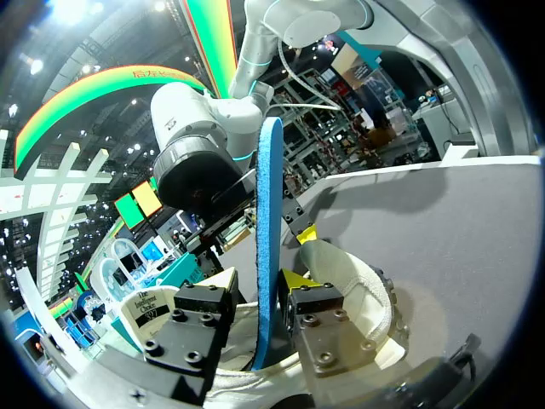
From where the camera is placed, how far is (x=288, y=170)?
7.438 ft

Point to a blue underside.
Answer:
[270,221]

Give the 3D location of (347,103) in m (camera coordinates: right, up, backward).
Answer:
(1.202, 1.500, -2.197)

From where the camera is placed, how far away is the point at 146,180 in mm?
5964

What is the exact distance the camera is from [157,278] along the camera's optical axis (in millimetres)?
623

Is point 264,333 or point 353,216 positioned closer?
point 264,333

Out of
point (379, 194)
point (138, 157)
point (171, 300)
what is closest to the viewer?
point (171, 300)

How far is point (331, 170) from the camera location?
2429 millimetres

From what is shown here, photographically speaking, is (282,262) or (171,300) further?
(282,262)

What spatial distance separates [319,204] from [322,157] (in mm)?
1958

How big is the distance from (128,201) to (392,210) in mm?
7602

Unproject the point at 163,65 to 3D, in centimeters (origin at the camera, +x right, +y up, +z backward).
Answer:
(-259.7, 348.8, -294.1)

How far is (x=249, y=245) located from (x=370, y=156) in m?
2.749

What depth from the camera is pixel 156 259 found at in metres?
5.066

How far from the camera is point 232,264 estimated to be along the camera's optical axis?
65.5cm

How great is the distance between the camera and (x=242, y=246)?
2.640 ft

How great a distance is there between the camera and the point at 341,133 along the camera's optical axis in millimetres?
2425

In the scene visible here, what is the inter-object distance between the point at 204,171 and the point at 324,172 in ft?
8.179
